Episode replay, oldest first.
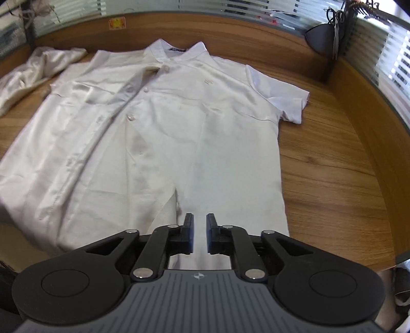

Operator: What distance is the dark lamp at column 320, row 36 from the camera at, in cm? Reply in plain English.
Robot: Close to 38.4 cm.
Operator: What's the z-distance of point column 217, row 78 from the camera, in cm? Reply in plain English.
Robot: Its depth is about 40.2 cm.
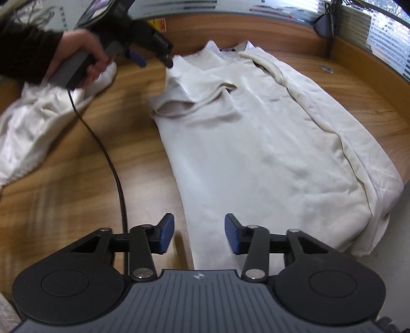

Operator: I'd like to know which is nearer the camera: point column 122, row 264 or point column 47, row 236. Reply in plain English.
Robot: The nearer one is point column 122, row 264.
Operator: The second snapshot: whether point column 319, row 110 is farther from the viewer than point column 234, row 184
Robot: yep
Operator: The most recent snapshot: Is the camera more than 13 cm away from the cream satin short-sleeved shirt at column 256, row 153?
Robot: yep
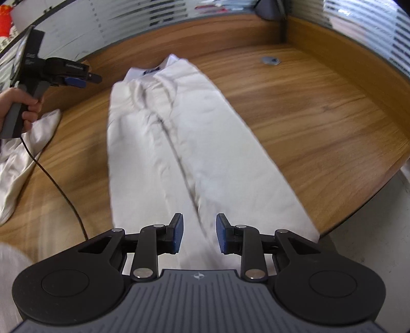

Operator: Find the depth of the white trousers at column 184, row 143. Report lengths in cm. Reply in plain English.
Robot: Looks like 31.0 cm.
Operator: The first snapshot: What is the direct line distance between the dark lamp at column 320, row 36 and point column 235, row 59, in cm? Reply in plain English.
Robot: Best guess: 29.7 cm.
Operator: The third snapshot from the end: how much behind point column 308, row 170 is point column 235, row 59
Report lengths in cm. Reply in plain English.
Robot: The gap is 23.0 cm.
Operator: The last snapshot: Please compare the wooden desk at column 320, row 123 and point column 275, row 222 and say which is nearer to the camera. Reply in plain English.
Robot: That's point column 275, row 222.
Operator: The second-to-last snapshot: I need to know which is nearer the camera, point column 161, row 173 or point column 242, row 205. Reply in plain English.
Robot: Point column 242, row 205 sits closer.
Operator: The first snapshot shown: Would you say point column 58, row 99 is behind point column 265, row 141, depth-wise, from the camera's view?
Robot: yep
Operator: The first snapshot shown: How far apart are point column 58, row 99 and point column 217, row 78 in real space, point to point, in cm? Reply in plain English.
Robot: 37.8 cm or so.
